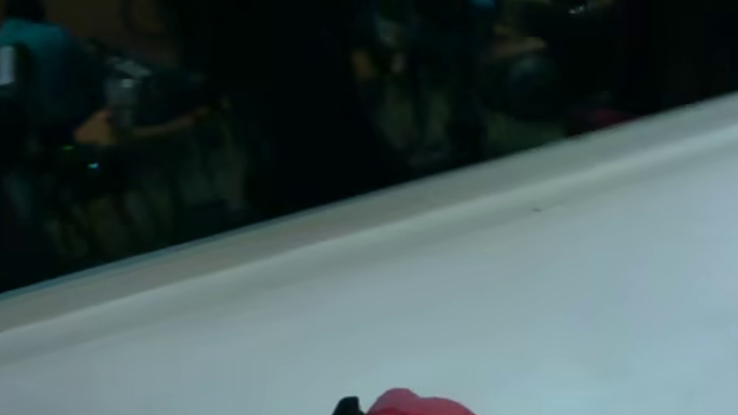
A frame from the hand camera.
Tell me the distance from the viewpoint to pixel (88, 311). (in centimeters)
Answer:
38.9 centimeters
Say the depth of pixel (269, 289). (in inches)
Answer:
16.0 inches
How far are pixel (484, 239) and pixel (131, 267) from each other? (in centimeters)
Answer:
27.0 centimeters
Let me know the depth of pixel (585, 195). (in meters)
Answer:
0.430 meters
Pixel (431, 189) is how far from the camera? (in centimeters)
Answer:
43.3 centimeters
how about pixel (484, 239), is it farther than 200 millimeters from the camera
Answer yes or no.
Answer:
yes
